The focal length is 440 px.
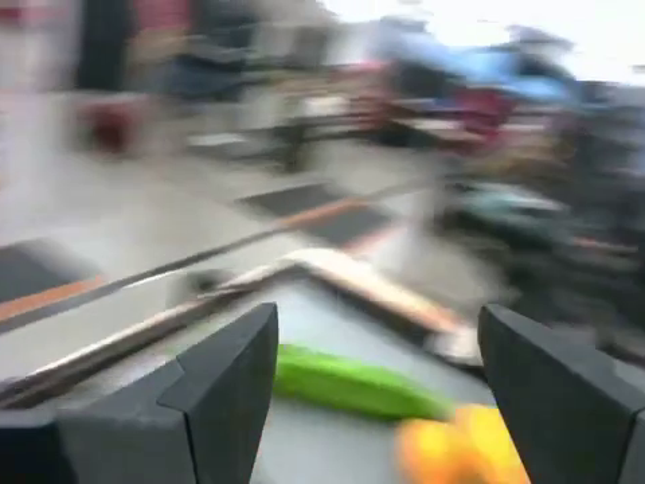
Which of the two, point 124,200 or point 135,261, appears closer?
point 135,261

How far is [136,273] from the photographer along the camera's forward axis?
2.102 m

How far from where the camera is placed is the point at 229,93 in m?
4.223

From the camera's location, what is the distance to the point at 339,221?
3.464 metres

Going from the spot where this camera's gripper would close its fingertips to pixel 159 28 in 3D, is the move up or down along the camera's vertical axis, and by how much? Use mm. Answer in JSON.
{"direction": "up", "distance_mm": 1965}

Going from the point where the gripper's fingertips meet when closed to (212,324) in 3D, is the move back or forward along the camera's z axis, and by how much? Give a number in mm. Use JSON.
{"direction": "forward", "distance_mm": 449}

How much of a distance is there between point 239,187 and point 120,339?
10.496 ft

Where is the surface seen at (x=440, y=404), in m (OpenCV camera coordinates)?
(0.146, 0.200, 0.529)

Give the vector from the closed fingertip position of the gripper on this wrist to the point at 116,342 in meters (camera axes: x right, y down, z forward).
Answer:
(-0.233, 0.086, 0.359)

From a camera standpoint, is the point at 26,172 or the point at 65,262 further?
the point at 26,172

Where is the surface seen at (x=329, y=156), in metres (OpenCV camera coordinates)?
(0.084, -0.917, 4.705)

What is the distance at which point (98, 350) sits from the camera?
17.72 inches

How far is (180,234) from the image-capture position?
2586 millimetres

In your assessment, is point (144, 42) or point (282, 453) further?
point (144, 42)

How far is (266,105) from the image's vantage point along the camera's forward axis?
4290 millimetres

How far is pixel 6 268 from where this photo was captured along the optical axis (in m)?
1.875

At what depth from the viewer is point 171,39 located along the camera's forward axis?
4072mm

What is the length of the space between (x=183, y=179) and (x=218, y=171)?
0.452 metres

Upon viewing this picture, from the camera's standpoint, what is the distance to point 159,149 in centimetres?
387.6

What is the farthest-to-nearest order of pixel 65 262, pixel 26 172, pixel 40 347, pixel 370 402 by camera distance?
1. pixel 26 172
2. pixel 65 262
3. pixel 40 347
4. pixel 370 402

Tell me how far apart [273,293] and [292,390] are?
0.704 ft

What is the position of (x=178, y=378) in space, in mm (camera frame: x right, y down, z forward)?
(-22, 21, 67)

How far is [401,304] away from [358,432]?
0.982ft

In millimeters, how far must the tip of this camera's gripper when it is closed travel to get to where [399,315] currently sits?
601

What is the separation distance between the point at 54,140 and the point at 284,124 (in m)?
1.966

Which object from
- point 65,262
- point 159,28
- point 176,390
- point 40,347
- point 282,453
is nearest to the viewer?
point 176,390

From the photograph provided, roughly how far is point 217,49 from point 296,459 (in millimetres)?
4203
